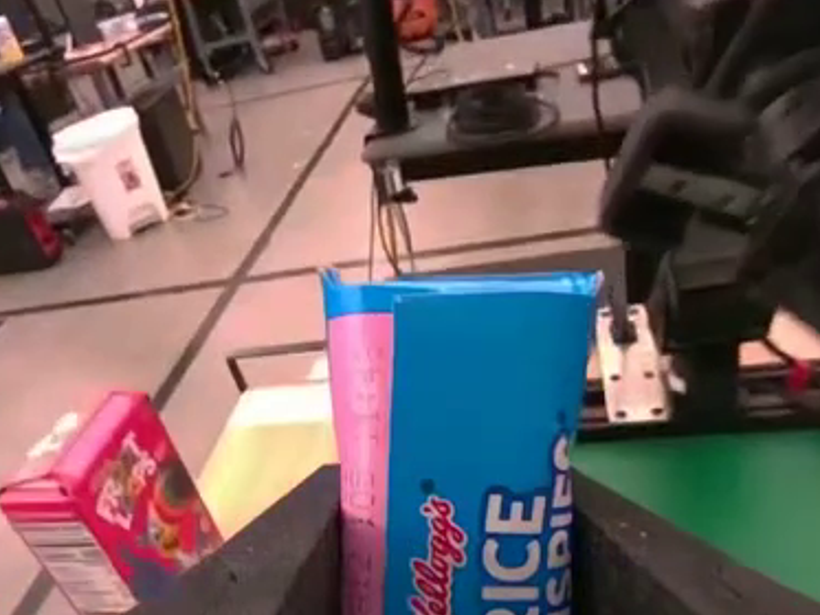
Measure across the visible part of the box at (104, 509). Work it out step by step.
Physical size ≈ 7.9 cm
Opposite edges: (32, 548), (183, 468)
Size in pixels = √((183 − 32)² + (548 − 468)²) = 171 px
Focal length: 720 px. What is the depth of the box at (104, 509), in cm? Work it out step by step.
Depth = focal length × physical size / size in pixels = 720 × 7.9 / 171 = 33.3 cm
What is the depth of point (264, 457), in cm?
47.9
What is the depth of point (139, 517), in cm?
33.3
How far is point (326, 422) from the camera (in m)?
0.49
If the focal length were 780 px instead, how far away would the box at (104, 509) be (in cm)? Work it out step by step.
Depth = focal length × physical size / size in pixels = 780 × 7.9 / 171 = 36.0 cm
